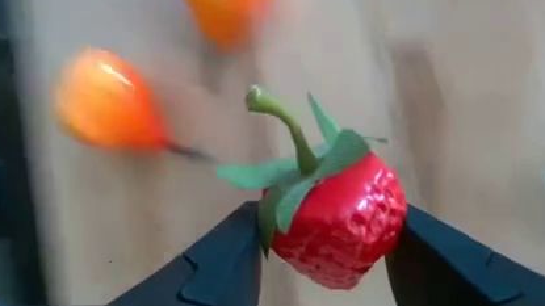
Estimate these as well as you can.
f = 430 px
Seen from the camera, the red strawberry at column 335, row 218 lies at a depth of 82 millimeters.
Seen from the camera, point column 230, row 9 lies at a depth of 131 millimeters.
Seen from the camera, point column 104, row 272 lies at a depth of 161 millimeters.
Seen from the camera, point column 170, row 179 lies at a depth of 155 millimeters.
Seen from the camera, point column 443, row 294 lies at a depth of 72 millimeters.
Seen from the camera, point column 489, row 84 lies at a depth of 130 millimeters.
